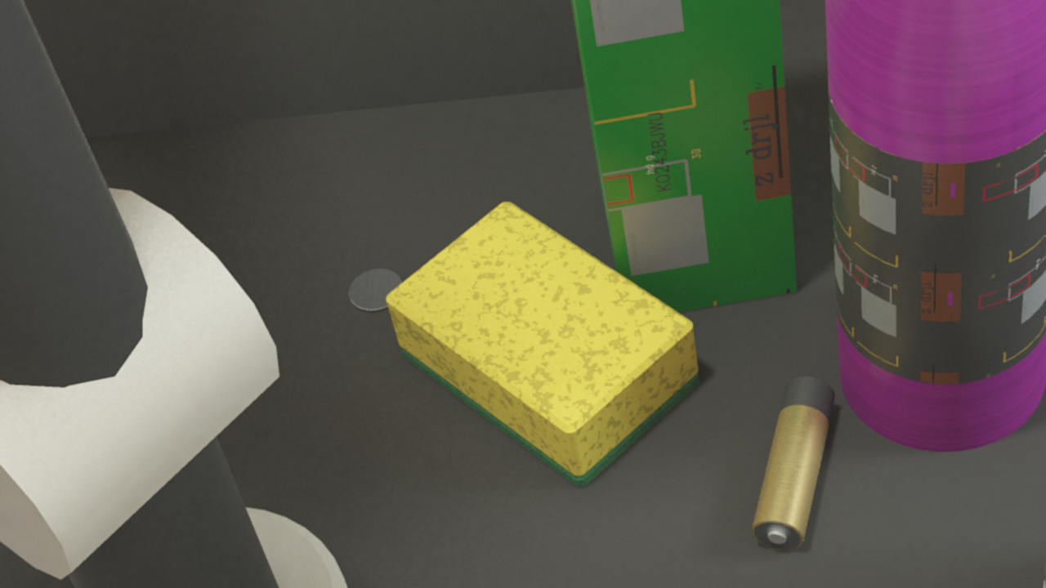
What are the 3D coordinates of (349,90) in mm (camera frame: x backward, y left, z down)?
(-901, 76, -89)

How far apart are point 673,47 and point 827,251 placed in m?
0.15

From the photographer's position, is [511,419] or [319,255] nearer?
[511,419]

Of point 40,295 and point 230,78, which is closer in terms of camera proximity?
point 40,295

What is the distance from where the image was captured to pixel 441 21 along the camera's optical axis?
34.30 inches

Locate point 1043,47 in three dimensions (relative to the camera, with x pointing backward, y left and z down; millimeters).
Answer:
(-611, -154, -73)

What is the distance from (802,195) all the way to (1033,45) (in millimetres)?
236

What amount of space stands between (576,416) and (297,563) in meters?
0.11

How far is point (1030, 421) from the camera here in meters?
0.75

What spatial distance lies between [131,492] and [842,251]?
26.2cm

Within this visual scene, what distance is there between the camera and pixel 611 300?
0.77 meters

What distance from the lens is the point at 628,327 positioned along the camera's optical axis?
29.94 inches

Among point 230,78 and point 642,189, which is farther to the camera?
point 230,78

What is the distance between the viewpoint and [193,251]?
1.918 ft

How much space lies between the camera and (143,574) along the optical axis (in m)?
0.63

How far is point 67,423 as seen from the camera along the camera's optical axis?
56.0 cm

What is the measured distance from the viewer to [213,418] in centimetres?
59.6
